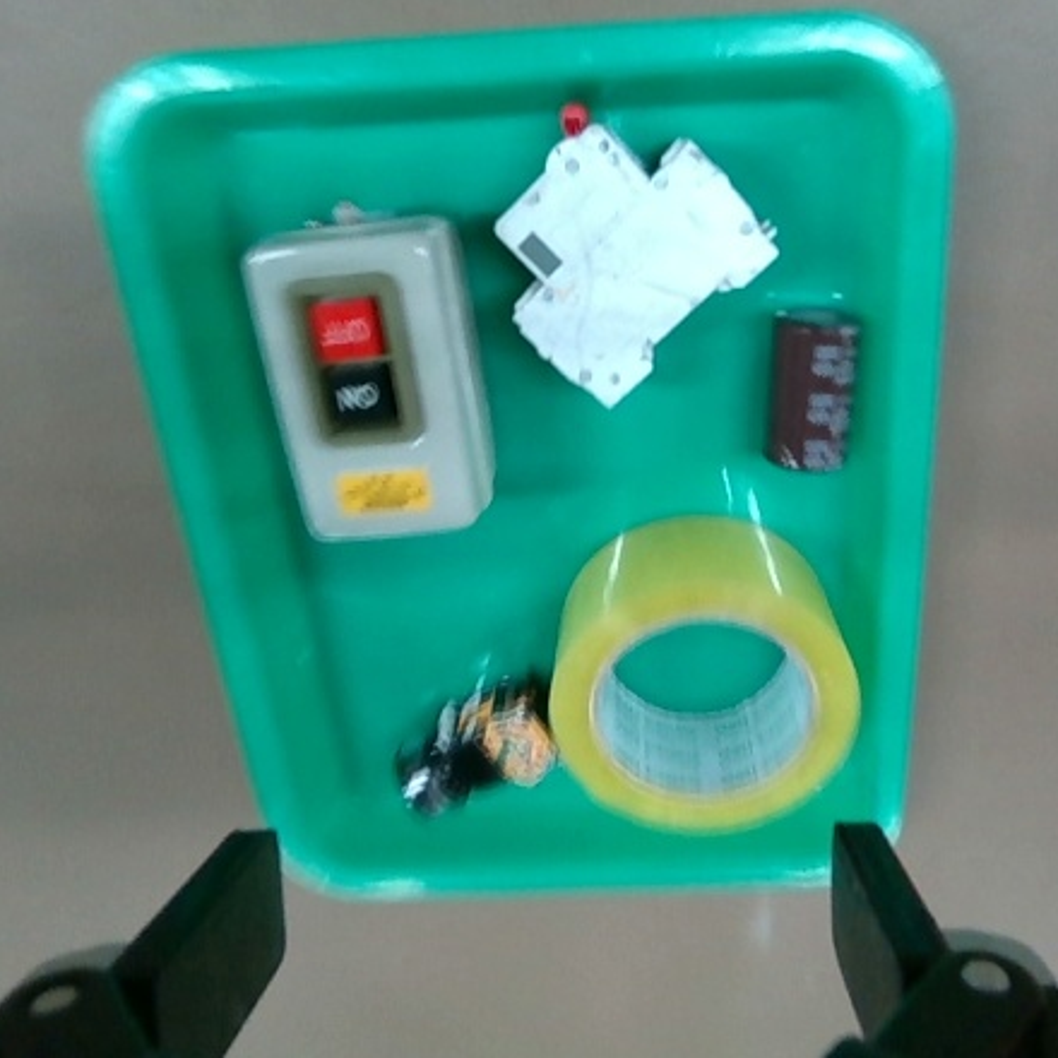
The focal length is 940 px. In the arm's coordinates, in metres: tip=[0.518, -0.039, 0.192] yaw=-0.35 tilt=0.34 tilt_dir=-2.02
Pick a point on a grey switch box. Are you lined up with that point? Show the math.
Grey switch box: pixel (361, 373)
Going straight down, the gripper lands at: (609, 439)
Error right in the picture ≈ -0.073 m
Error up in the picture ≈ 0.042 m
Picture right, in the arm's axes = (cos(yaw), sin(yaw)) = (cos(-0.35), sin(-0.35)) = (0.939, -0.343)
Picture up, in the arm's axes = (-sin(yaw), cos(yaw)) = (0.343, 0.939)
Move = error right × picture right + error up × picture up = -0.073 × (0.939, -0.343) + 0.042 × (0.343, 0.939) = (-0.054, 0.064) m
Goal = tip + move = (0.518, -0.039) + (-0.054, 0.064) = (0.464, 0.025) m
Distance to move = √((-0.054)² + 0.064²) = 0.084 m
Lined up (within 0.02 m)? 0.084 ≥ 0.02, so no
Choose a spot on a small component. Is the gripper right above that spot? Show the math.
Small component: pixel (474, 741)
Going straight down, the gripper lands at: (609, 439)
Error right in the picture ≈ -0.055 m
Error up in the picture ≈ -0.116 m
Picture right, in the arm's axes = (cos(yaw), sin(yaw)) = (cos(-0.35), sin(-0.35)) = (0.939, -0.343)
Picture up, in the arm's axes = (-sin(yaw), cos(yaw)) = (0.343, 0.939)
Move = error right × picture right + error up × picture up = -0.055 × (0.939, -0.343) + (-0.116) × (0.343, 0.939) = (-0.091, -0.090) m
Goal = tip + move = (0.518, -0.039) + (-0.091, -0.090) = (0.427, -0.129) m
Distance to move = √((-0.091)² + (-0.090)²) = 0.128 m
Lined up (within 0.02 m)? 0.128 ≥ 0.02, so no
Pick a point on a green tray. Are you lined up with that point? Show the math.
Green tray: pixel (207, 503)
Going straight down, the gripper lands at: (609, 439)
Error right in the picture ≈ -0.140 m
Error up in the picture ≈ -0.011 m
Picture right, in the arm's axes = (cos(yaw), sin(yaw)) = (cos(-0.35), sin(-0.35)) = (0.939, -0.343)
Picture up, in the arm's axes = (-sin(yaw), cos(yaw)) = (0.343, 0.939)
Move = error right × picture right + error up × picture up = -0.140 × (0.939, -0.343) + (-0.011) × (0.343, 0.939) = (-0.135, 0.038) m
Goal = tip + move = (0.518, -0.039) + (-0.135, 0.038) = (0.383, -0.001) m
Distance to move = √((-0.135)² + 0.038²) = 0.140 m
Lined up (within 0.02 m)? 0.140 ≥ 0.02, so no
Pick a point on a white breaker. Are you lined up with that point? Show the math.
White breaker: pixel (636, 268)
Going straight down, the gripper lands at: (609, 439)
Error right in the picture ≈ 0.011 m
Error up in the picture ≈ 0.069 m
Picture right, in the arm's axes = (cos(yaw), sin(yaw)) = (cos(-0.35), sin(-0.35)) = (0.939, -0.343)
Picture up, in the arm's axes = (-sin(yaw), cos(yaw)) = (0.343, 0.939)
Move = error right × picture right + error up × picture up = 0.011 × (0.939, -0.343) + 0.069 × (0.343, 0.939) = (0.034, 0.061) m
Goal = tip + move = (0.518, -0.039) + (0.034, 0.061) = (0.552, 0.022) m
Distance to move = √(0.034² + 0.061²) = 0.070 m
Lined up (within 0.02 m)? 0.070 ≥ 0.02, so no
